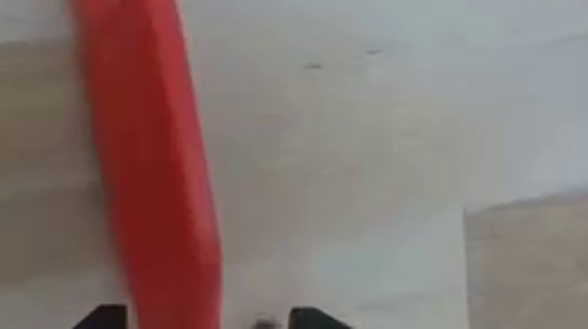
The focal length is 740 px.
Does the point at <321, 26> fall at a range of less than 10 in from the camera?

yes

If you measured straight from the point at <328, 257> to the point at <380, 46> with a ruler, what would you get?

about 1.7 in

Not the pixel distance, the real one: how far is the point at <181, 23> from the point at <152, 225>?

about 1.4 in

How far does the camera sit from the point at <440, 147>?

about 6.4 in

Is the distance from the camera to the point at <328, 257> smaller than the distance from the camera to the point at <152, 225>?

no

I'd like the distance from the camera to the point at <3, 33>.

about 4.5 in

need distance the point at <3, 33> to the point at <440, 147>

about 3.6 in

